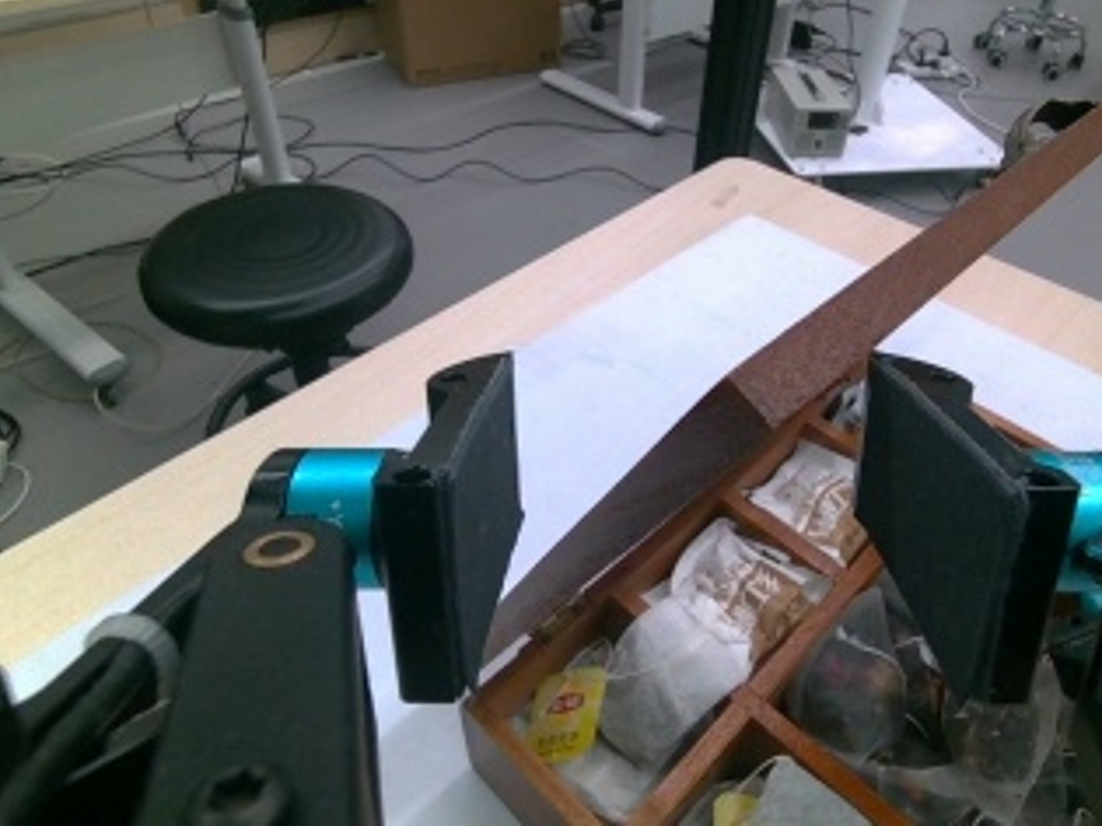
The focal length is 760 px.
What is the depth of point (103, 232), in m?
1.687
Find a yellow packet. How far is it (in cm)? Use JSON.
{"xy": [568, 694], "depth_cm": 24.9}
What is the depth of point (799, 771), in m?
0.229
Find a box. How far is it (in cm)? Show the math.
Position in the image: (460, 29)
Edges: (383, 35), (557, 35)
Span in the image = 557 - 383 = 174 px
True span ~ 54.4 cm
Distance from the camera = focal length * true span / span in the image = 760 * 54.4 / 174 = 237.6 cm
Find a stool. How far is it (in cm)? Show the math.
Position in the image: (281, 260)
Edges: (184, 331), (397, 217)
Span in the image = sqrt((397 - 184)**2 + (331 - 217)**2) = 242 px
True span ~ 28.5 cm
Distance from the camera = focal length * true span / span in the image = 760 * 28.5 / 242 = 89.5 cm
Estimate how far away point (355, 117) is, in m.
2.171
